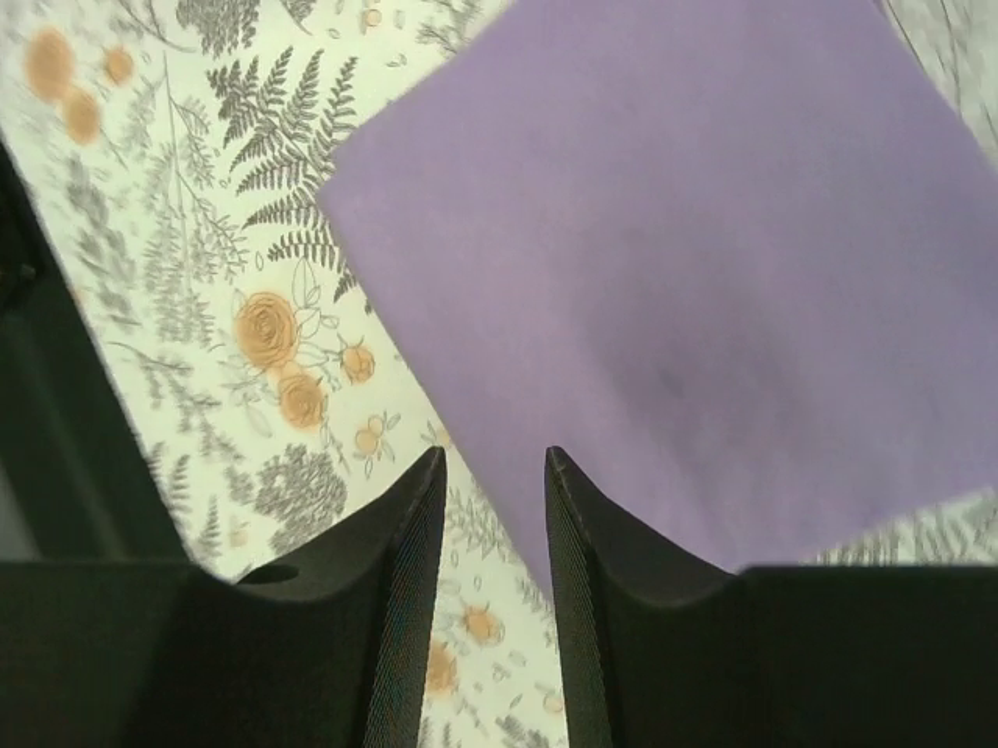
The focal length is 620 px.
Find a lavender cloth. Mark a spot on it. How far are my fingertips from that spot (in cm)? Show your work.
Where the fingertips would meet: pixel (493, 459), depth ≈ 14.9 cm
Lavender cloth: pixel (674, 240), depth ≈ 23.0 cm
Ahead = object depth − fingertip depth = 23.0 − 14.9 = 8.1 cm
Right of the fingertips ≈ 6.7 cm
Down from the fingertips ≈ -7.2 cm
Straight-line distance = √(ahead² + right² + down²) = √(8.1² + 6.7² + (-7.2)²) = 12.7 cm
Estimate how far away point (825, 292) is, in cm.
21.2
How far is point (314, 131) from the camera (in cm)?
29.7
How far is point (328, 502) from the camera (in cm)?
31.4
